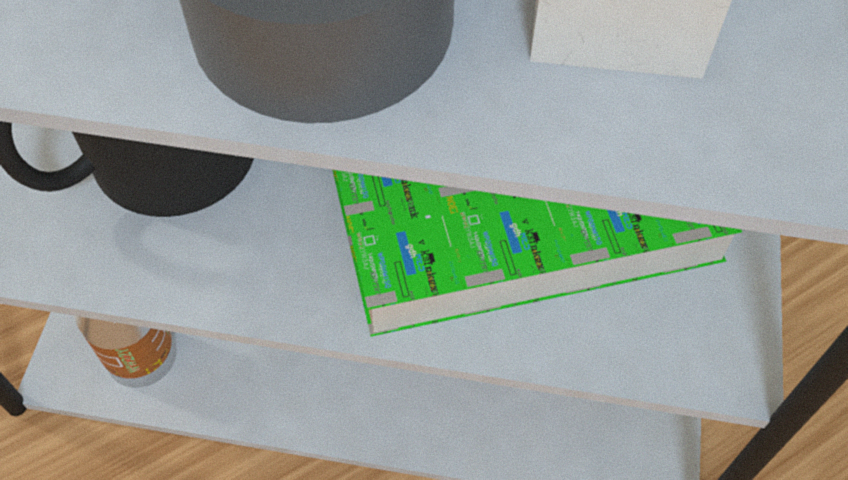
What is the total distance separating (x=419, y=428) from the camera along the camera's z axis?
0.61 m

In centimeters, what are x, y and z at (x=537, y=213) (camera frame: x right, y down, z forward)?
(5.5, -1.3, 47.1)

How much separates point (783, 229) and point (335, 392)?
366mm

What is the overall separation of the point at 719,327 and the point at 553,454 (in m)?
0.17

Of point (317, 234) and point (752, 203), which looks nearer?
point (752, 203)

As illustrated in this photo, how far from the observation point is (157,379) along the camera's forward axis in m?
0.62

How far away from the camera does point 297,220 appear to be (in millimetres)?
503

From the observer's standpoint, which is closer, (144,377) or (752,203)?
(752,203)

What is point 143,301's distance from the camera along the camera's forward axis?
478 millimetres

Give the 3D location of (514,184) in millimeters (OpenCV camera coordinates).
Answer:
(30, -18, 323)

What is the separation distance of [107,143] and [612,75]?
0.787 ft

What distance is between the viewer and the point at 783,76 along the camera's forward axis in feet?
1.14

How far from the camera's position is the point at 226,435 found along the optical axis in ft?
2.00

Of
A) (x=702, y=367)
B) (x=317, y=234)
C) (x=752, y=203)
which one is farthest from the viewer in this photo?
(x=317, y=234)

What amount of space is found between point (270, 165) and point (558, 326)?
176 mm

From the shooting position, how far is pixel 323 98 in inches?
12.72

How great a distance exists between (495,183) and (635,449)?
1.102 ft

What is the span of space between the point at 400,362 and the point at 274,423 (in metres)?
0.18

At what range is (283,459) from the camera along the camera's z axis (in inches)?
23.99

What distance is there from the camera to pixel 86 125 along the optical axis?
0.34 m

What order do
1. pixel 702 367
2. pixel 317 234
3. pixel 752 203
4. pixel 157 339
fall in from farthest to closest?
pixel 157 339 → pixel 317 234 → pixel 702 367 → pixel 752 203

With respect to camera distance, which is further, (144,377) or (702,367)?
(144,377)

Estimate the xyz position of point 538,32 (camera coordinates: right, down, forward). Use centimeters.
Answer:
(4.0, -7.2, 33.6)
